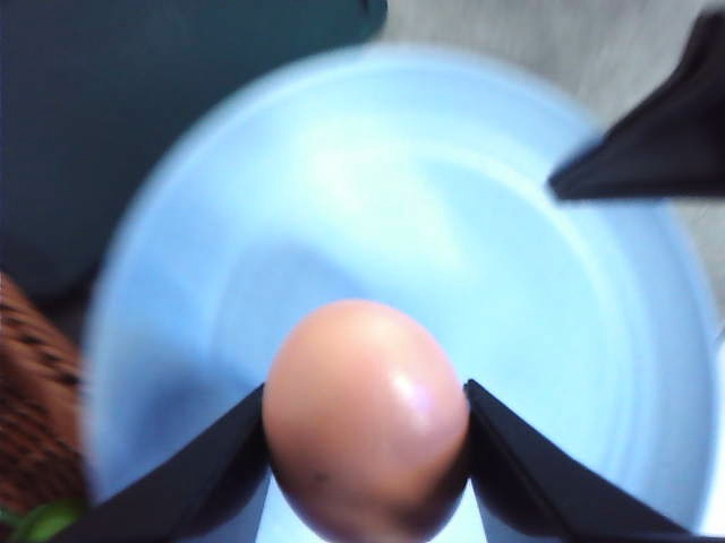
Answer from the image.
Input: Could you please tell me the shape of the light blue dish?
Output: Round
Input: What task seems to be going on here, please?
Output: The gripper seems to be picking up or placing an egg over a plate.
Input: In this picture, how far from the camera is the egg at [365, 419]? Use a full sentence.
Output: The egg at [365, 419] has a depth from the camera of 8.7 centimetres.
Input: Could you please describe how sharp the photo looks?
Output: The photo is rather soft and blurry, especially in the background.
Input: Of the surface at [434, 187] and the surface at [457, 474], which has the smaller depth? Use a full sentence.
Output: In the comparison between the surface at [434, 187] and the surface at [457, 474], the closer to the camera is the surface at [457, 474].
